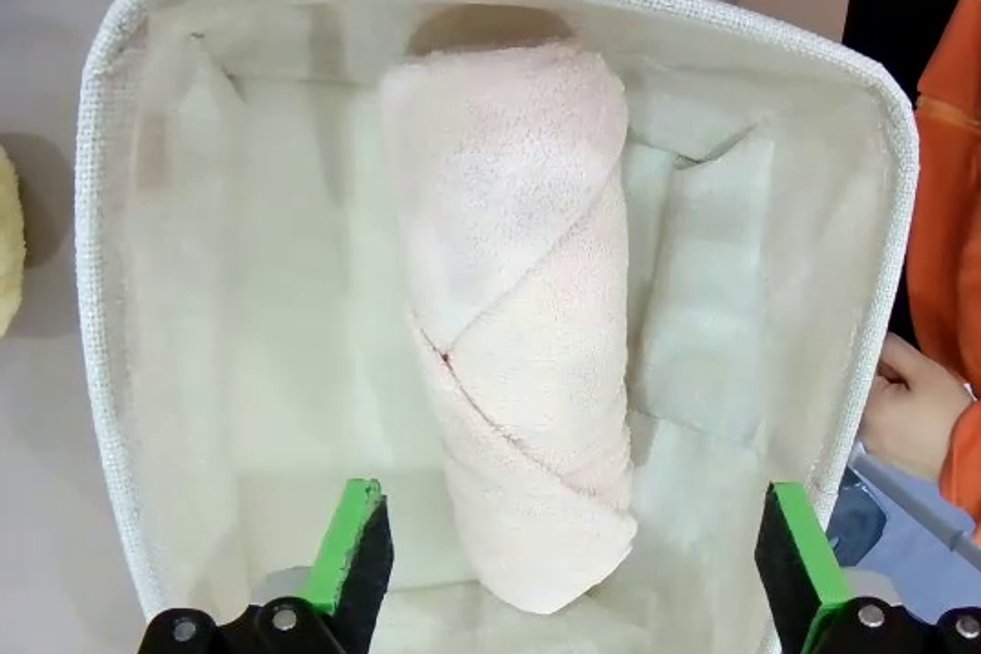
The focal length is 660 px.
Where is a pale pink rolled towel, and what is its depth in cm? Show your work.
Pixel: (514, 382)
Edge pixels: (415, 340), (626, 320)
Size in pixels = sqrt((626 - 415)^2 + (340 - 320)^2) = 212 px
Real size ≈ 6.9 cm
Distance from the camera = focal length * real size / size in pixels = 660 * 6.9 / 212 = 21.5 cm
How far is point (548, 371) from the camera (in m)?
0.208
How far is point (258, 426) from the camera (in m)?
0.250
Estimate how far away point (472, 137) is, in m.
0.172
